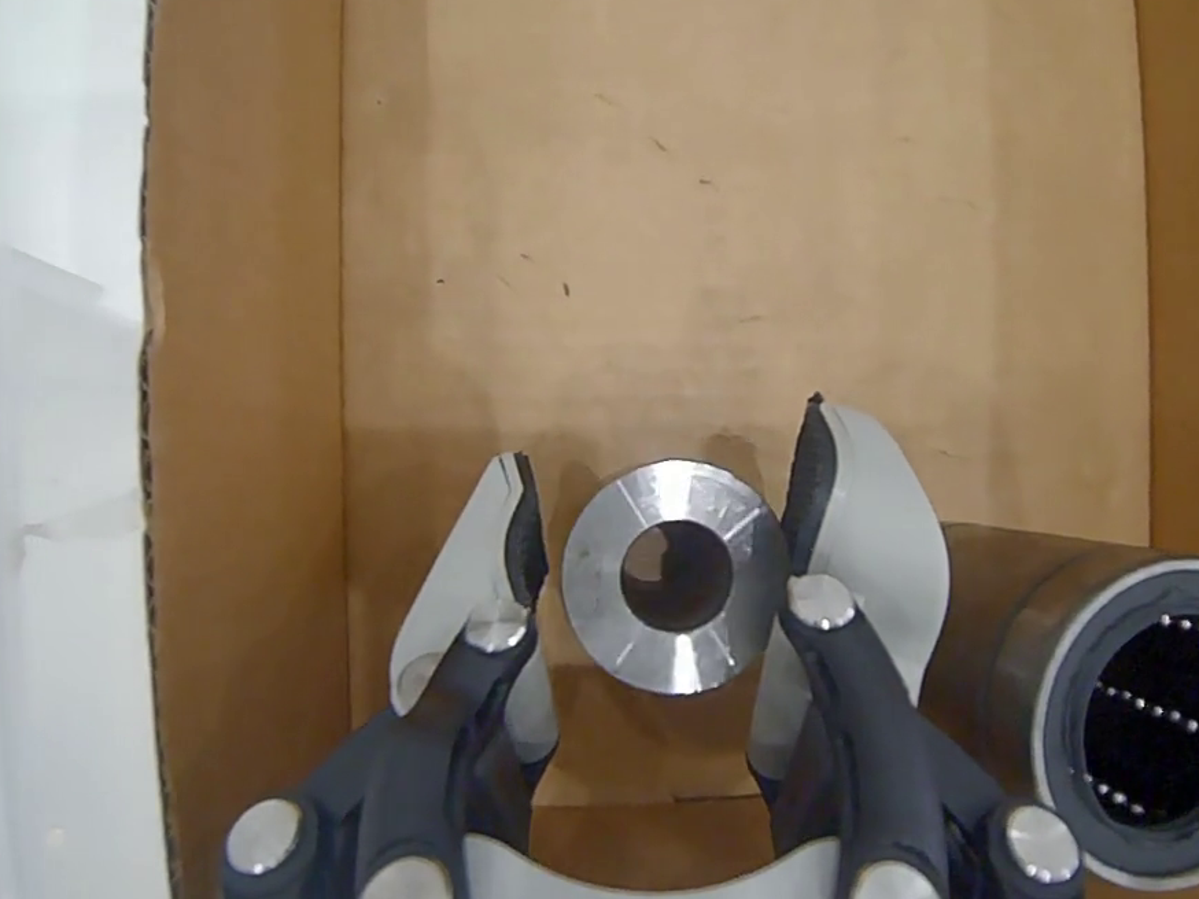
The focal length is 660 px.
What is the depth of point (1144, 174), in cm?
16.5
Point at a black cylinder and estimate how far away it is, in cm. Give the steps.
Location: (1133, 688)
Endpoints: (1095, 872), (1139, 548)
Size in pixels = √((1139 − 1095)² + (872 − 548)²) = 327 px
Real size ≈ 4.8 cm
Depth = focal length × real size ÷ size in pixels = 660 × 4.8 ÷ 327 = 9.7 cm
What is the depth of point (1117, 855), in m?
0.092
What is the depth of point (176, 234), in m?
0.088
